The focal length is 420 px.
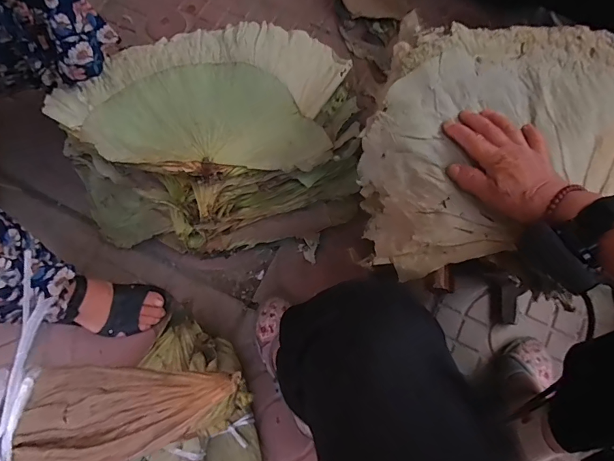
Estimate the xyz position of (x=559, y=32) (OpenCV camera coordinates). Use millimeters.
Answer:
(338, -264, 562)

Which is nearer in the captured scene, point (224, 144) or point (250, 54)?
point (224, 144)

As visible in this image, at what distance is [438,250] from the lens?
1.539ft

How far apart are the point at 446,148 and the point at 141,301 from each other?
55.6 cm

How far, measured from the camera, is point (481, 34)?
0.56m

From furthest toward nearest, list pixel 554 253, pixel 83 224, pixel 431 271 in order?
pixel 83 224, pixel 431 271, pixel 554 253

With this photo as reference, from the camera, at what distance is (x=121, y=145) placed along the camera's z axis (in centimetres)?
65.5

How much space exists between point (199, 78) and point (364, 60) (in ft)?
1.27

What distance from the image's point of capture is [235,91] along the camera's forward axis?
73.7cm

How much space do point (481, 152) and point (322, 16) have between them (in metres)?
0.70

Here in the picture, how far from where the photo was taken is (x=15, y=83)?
0.67m

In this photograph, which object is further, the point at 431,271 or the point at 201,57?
the point at 201,57

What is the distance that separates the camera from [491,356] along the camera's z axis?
29.53 inches

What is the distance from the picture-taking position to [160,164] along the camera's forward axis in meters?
0.65

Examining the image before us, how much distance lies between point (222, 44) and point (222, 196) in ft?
1.01

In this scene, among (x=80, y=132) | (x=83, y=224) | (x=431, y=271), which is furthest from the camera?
(x=83, y=224)

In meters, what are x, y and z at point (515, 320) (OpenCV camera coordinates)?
(0.377, 0.162, 0.771)

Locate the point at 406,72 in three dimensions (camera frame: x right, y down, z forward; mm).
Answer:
(125, -200, 530)

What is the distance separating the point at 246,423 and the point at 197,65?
62.4 centimetres

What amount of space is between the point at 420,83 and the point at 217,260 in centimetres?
48.7

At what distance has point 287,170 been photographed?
2.206ft

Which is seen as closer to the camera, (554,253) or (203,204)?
(554,253)

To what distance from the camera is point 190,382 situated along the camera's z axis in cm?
31.2
